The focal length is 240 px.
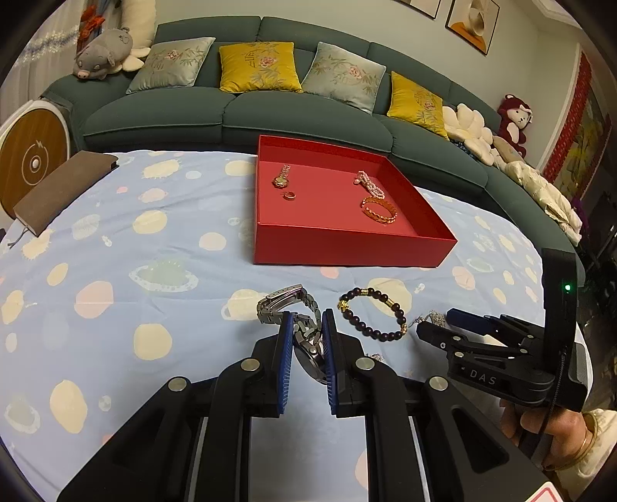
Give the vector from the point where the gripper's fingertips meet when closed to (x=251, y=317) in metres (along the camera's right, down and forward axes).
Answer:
(-0.048, 0.013, 0.059)

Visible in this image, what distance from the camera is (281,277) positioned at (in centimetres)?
22.6

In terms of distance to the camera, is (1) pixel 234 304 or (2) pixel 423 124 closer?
(1) pixel 234 304

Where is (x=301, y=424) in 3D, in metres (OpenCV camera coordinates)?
(-0.006, 0.116, 0.139)

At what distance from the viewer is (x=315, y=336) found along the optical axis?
116 mm

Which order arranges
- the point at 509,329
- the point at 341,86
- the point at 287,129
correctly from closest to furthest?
the point at 509,329, the point at 287,129, the point at 341,86

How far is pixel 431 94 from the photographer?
113.1cm

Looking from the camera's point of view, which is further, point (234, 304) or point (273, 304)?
point (234, 304)

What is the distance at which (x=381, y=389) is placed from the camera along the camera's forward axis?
0.205 ft

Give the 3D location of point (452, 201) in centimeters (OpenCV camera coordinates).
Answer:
(34.0, -13.7, 48.4)

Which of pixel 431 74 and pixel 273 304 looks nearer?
pixel 273 304

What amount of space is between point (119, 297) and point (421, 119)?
4.928 feet

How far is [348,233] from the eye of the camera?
0.22 metres

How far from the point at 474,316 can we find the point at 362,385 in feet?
0.67

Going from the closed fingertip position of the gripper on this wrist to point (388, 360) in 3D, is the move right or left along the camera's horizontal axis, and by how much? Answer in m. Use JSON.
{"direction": "right", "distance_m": 0.069}

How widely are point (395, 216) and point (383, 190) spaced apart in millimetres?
97

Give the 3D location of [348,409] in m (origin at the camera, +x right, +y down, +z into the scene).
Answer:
(0.012, 0.046, 0.063)

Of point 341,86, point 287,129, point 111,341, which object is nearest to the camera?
point 111,341

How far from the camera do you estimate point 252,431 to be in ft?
0.42

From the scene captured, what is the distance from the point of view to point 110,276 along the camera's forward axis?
0.17 metres

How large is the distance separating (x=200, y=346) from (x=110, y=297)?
0.10 m

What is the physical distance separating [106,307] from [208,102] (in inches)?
35.47

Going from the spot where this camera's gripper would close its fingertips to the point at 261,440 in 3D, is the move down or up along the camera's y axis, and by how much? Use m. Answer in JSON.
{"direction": "down", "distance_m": 0.087}

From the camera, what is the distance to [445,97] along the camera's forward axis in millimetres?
1256

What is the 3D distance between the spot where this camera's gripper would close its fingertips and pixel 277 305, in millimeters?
24

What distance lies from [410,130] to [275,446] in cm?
125.7

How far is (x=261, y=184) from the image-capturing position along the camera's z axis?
1.075 feet
